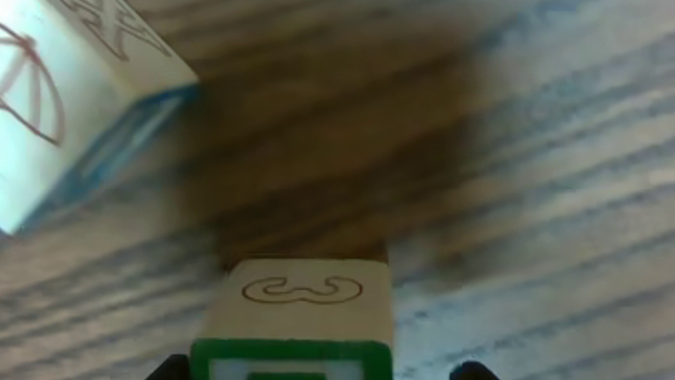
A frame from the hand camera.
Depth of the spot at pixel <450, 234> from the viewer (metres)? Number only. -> 0.11
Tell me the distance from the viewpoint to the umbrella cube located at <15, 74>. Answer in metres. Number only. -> 0.08
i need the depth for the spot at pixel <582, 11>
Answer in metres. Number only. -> 0.10
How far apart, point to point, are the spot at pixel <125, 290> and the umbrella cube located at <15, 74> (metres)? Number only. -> 0.05
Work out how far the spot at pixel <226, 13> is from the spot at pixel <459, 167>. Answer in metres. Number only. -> 0.05
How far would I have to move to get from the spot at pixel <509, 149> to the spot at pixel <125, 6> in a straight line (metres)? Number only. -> 0.07
